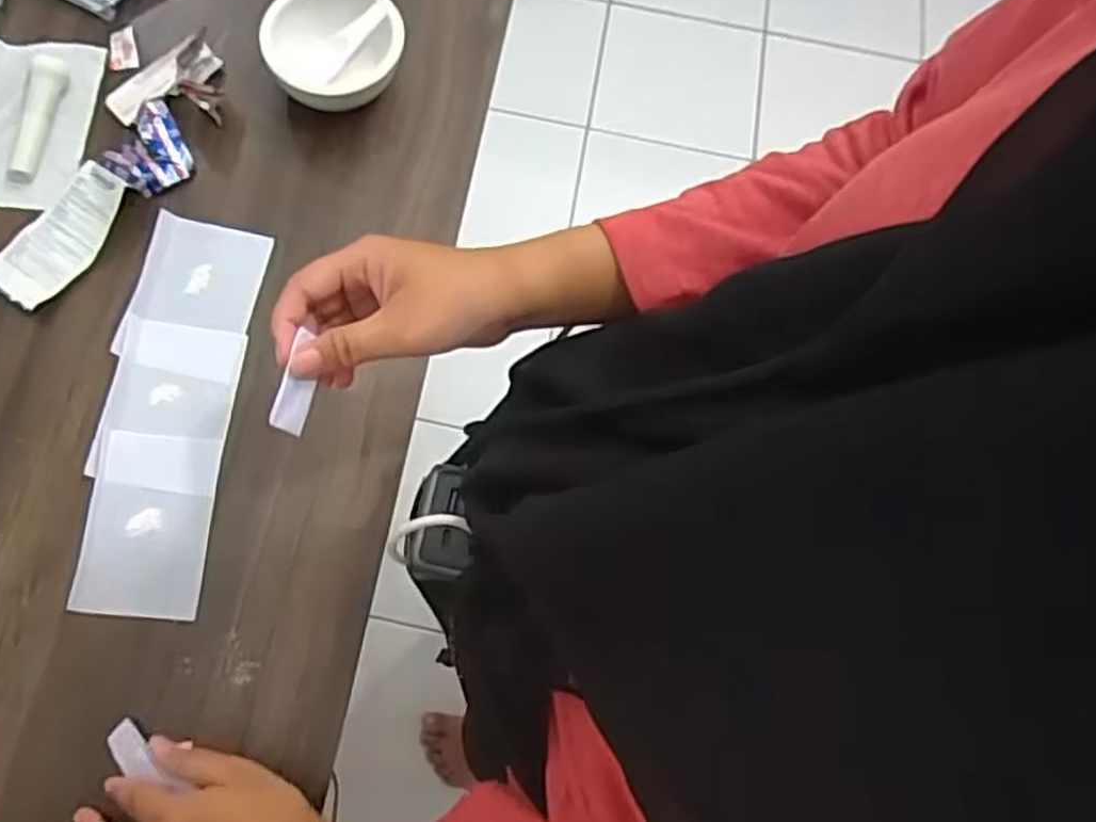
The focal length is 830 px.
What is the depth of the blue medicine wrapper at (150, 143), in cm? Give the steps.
Edges: (164, 101), (107, 168)
Physical size: about 6.3 cm
Size in the image = sqrt((164 - 107)^2 + (168 - 101)^2) = 88 px
Distance = focal length * physical size / size in the image = 830 * 6.3 / 88 = 59.4 cm
